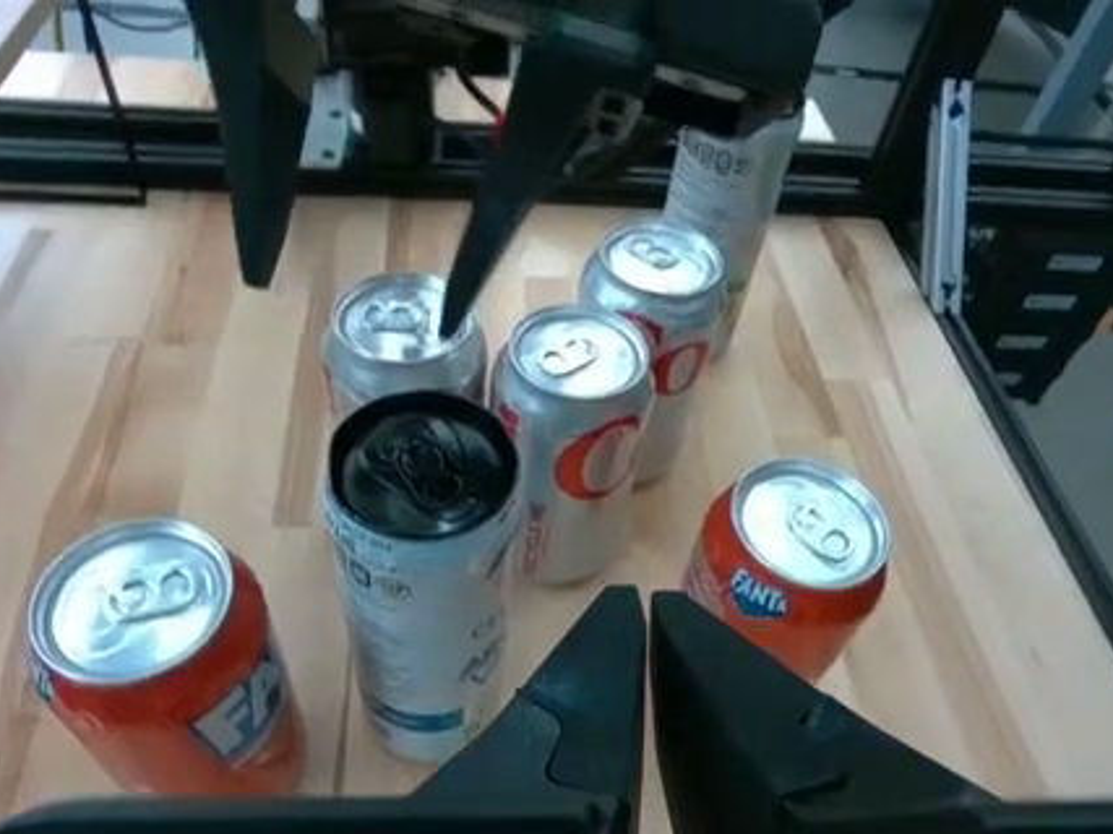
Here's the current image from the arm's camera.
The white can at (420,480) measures 4.8 cm across.
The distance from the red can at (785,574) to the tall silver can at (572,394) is 10.0 cm.
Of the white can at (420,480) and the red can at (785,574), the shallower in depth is the white can.
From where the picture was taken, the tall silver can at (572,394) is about 30.9 cm away.
